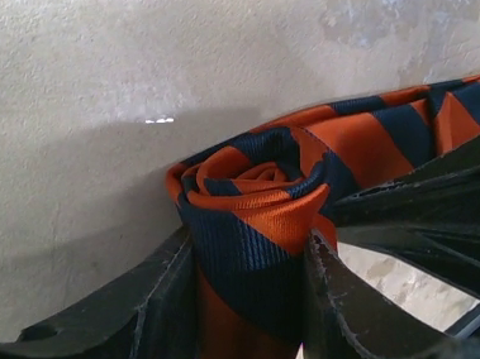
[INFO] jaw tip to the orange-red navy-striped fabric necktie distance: 31 mm.
